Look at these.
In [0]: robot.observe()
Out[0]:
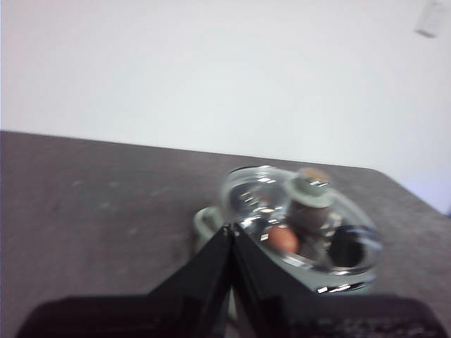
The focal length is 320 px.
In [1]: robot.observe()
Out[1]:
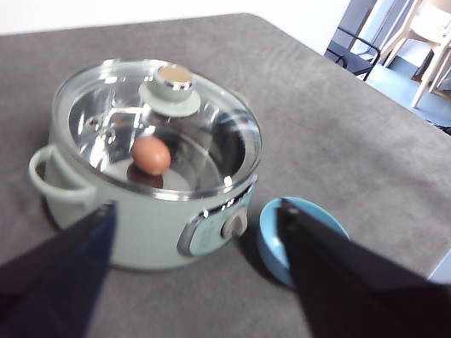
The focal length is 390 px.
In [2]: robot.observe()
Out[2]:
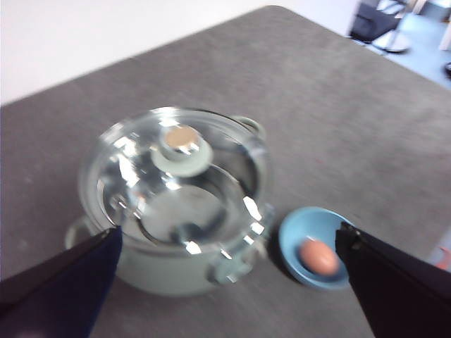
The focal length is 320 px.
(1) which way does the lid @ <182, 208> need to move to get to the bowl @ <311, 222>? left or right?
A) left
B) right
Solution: B) right
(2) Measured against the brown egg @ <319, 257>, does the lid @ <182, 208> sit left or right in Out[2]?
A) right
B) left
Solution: B) left
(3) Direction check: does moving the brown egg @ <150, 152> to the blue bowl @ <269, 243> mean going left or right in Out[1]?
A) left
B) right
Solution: B) right
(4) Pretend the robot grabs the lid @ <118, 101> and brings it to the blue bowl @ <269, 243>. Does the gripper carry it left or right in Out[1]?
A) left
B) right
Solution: B) right
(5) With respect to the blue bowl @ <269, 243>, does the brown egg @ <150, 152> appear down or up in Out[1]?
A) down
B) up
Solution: B) up
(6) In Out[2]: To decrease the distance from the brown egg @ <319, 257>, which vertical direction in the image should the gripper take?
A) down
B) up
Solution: A) down
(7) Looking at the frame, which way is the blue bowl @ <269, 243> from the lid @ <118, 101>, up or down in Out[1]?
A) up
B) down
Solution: B) down
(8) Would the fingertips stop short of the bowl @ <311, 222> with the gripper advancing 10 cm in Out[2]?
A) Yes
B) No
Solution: A) Yes
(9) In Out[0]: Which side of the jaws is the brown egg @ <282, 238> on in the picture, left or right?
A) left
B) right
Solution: B) right
